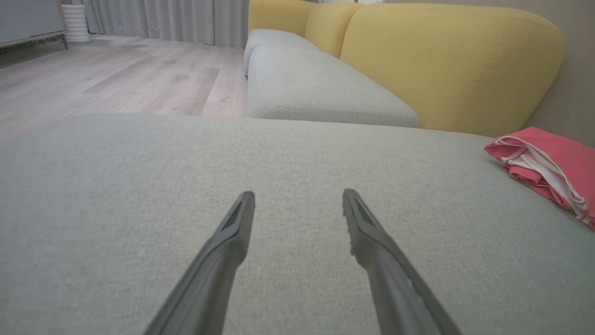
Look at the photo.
(1) i need the depth for the pale wooden floor at [116, 79]
Answer in meters.
Solution: 1.573
(2) 0.2 m: is pixel [267, 194] farther than that from the camera? (yes/no)
Solution: yes
(3) How far does pixel [385, 74] lie from the point of view of this shot, in meters?
Solution: 1.027
(4) Say the depth of pixel [186, 223]. Answer in meters.
Solution: 0.208
(5) distance camera pixel [415, 138]
Answer in meters.
Solution: 0.446
(6) Between pixel [351, 118] and pixel [347, 141], which is nearer the lens?
Solution: pixel [347, 141]
